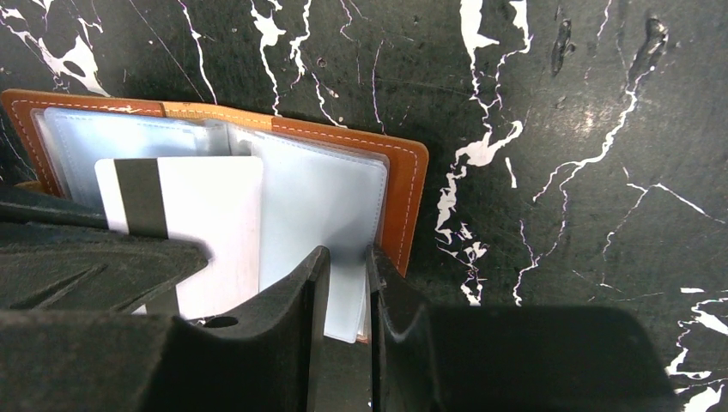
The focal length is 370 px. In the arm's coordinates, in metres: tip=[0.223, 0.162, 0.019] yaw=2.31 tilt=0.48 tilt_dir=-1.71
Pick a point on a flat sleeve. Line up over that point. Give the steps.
Flat sleeve: at (326, 206)
Spot straight below the gripper: (346, 251)
Offset right in the picture ≈ -0.007 m
Offset up in the picture ≈ 0.020 m
Picture right, in the arm's axes = (cos(yaw), sin(yaw)) = (cos(2.31), sin(2.31)) = (-0.674, 0.739)
Picture up, in the arm's axes = (-sin(yaw), cos(yaw)) = (-0.739, -0.674)
Move = offset right × picture right + offset up × picture up = -0.007 × (-0.674, 0.739) + 0.020 × (-0.739, -0.674) = (-0.010, -0.019) m
New position = tip + move = (0.223, 0.162) + (-0.010, -0.019) = (0.213, 0.143) m
Distance to move = √((-0.010)² + (-0.019)²) = 0.021 m
Lined up before the move (within 0.02 m)? 0.021 ≥ 0.02, so no
